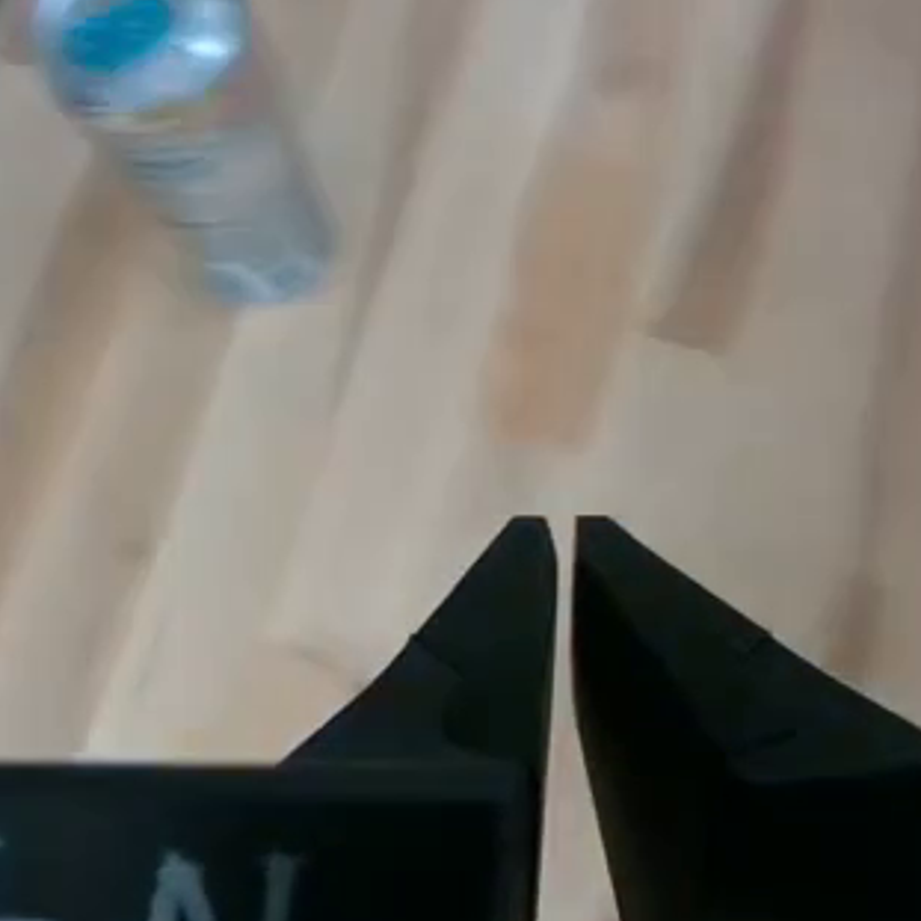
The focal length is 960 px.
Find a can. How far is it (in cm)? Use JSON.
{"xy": [149, 54], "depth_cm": 22.9}
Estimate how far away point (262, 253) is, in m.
0.31
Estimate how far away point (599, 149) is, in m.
0.37
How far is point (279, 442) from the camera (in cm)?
34.3
